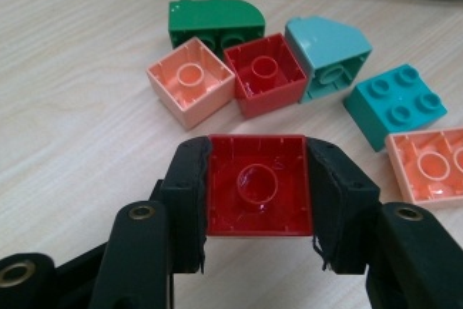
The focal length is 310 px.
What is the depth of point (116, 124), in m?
0.166
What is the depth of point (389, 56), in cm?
18.0
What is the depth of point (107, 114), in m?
0.169
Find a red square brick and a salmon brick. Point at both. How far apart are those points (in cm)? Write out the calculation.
Red square brick: at (255, 184), depth ≈ 10.5 cm
Salmon brick: at (190, 83), depth ≈ 15.7 cm
Offset in the image plane ≈ 5.4 cm
Depth offset = 15.7 - 10.5 = 5.2 cm
Total distance = sqrt(offset in the image plane^2 + depth offset^2) = sqrt(5.4^2 + 5.2^2) = 7.5 cm
